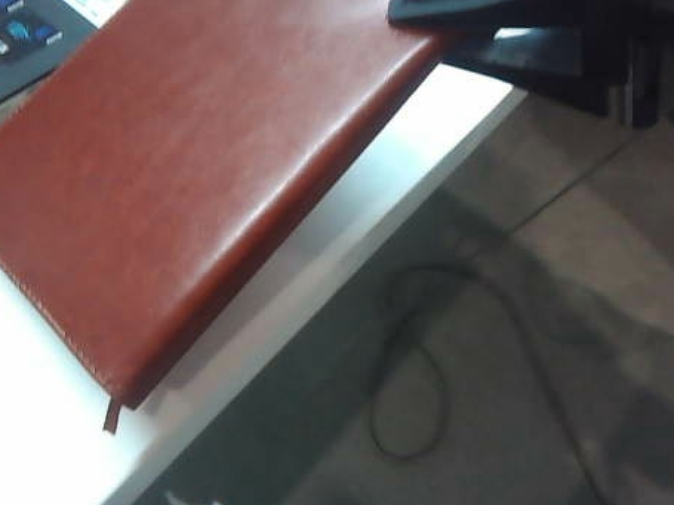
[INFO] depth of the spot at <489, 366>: 43.5 in
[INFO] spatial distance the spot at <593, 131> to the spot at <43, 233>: 52.2 in
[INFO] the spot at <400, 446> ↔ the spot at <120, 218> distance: 33.2 in
